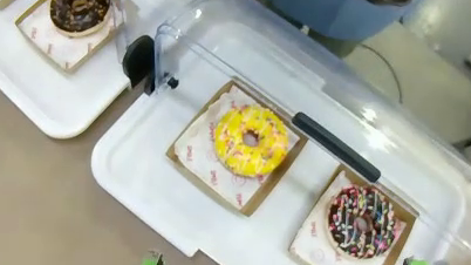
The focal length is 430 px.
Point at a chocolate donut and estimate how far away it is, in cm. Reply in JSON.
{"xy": [81, 4], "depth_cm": 55.9}
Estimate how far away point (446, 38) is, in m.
1.893
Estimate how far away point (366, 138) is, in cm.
39.9
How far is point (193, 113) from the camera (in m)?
0.562
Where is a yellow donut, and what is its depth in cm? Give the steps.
Pixel: (247, 160)
Edges: (214, 141), (287, 141)
Span in the image = 287 − 214 = 73 px
Physical span ≈ 9.1 cm
Distance from the camera = focal length × physical span ÷ span in the image = 430 × 9.1 ÷ 73 = 53.6 cm
